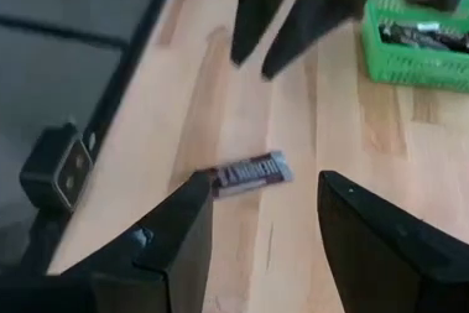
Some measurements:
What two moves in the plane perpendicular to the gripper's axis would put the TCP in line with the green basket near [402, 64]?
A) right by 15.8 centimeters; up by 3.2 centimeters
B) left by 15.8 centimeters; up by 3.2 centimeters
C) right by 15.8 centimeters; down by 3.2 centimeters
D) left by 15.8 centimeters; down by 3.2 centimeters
C
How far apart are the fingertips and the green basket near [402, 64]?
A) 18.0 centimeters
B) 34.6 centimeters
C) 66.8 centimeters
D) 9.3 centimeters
B
